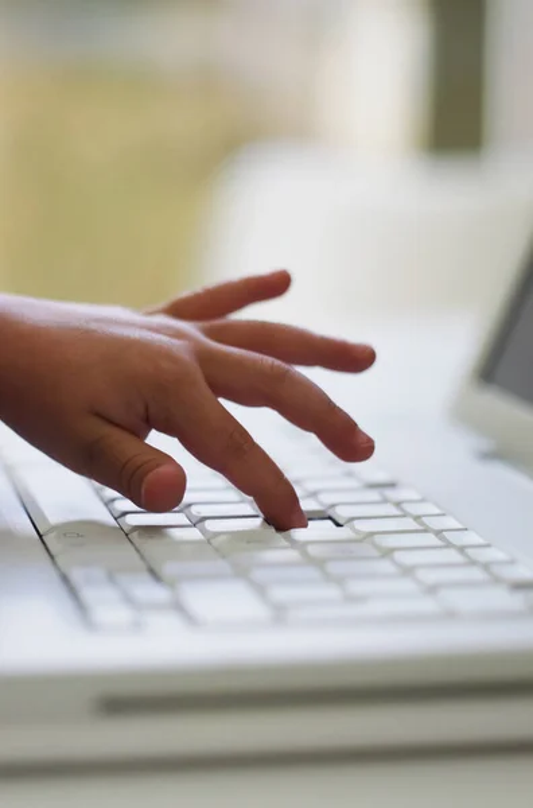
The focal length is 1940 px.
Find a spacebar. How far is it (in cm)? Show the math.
Pixel: (59, 498)
Edges: (14, 477), (116, 523)
Apparent size = √((116 − 14)² + (523 − 477)²) = 112 px
Physical size ≈ 2.7 cm
Depth = focal length × physical size ÷ apparent size = 1940 × 2.7 ÷ 112 = 46.8 cm
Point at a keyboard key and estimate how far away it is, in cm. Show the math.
Pixel: (368, 610)
Edges: (287, 616), (439, 608)
Apparent size = √((439 − 287)² + (616 − 608)²) = 152 px
Physical size ≈ 2.9 cm
Depth = focal length × physical size ÷ apparent size = 1940 × 2.9 ÷ 152 = 37.0 cm
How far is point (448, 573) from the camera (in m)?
0.390
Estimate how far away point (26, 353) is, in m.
0.481
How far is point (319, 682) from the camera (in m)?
0.347
